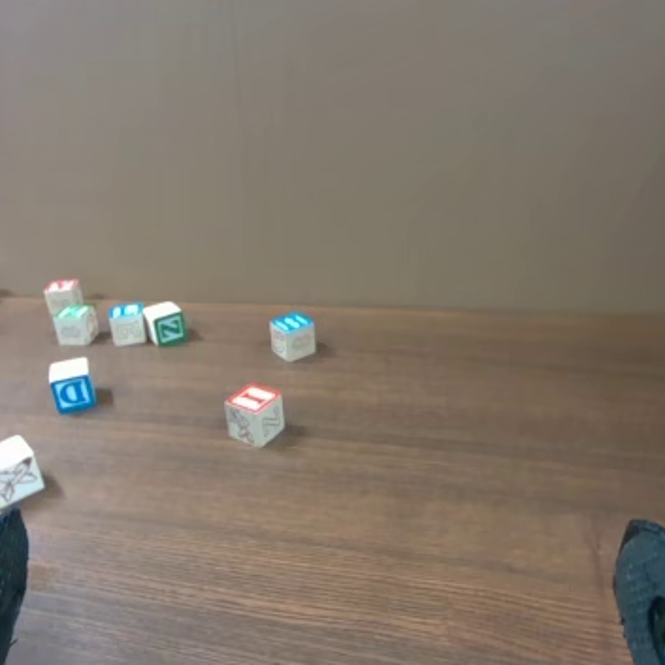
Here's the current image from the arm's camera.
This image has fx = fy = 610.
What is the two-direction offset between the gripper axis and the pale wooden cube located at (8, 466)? Left 7.7 inches / down 6.5 inches
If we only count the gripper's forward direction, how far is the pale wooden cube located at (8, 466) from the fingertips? Roughly 9.1 inches
